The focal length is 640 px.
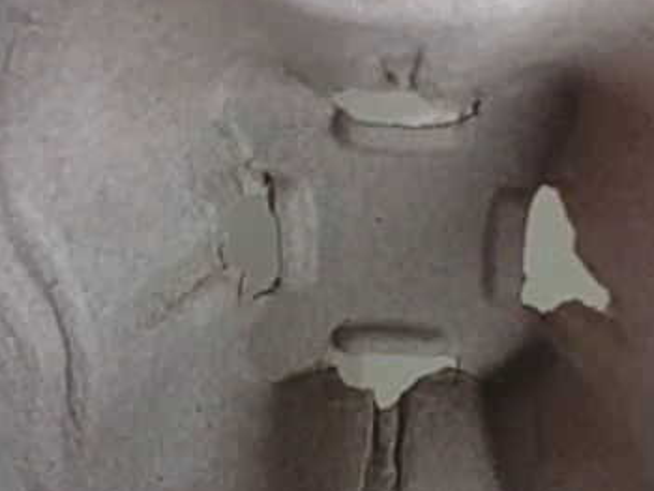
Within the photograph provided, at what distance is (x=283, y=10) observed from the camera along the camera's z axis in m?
0.063

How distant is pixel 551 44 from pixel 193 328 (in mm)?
64

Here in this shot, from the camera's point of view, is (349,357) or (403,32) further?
(349,357)

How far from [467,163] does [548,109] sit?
15mm

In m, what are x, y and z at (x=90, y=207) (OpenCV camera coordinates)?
(-0.030, -0.005, 0.076)

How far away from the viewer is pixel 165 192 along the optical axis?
0.087 m

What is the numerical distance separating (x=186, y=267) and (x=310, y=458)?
0.117ft

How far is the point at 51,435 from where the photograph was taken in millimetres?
76

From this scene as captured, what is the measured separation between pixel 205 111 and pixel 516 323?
0.058 m

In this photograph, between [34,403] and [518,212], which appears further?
[518,212]

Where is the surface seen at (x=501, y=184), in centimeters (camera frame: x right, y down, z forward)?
(2.6, -0.9, 9.3)

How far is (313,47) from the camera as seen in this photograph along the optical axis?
0.071 m

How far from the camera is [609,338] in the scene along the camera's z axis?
0.083 m

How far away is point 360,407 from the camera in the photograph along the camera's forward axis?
3.97 inches

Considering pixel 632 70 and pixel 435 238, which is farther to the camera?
pixel 435 238

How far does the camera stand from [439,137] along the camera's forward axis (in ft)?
0.296

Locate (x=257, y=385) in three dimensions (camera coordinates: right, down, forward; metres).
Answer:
(-0.012, 0.023, 0.104)

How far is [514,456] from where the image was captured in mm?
94

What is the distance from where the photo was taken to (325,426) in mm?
100

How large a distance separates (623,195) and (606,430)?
0.034 meters

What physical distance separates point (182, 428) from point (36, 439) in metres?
0.025
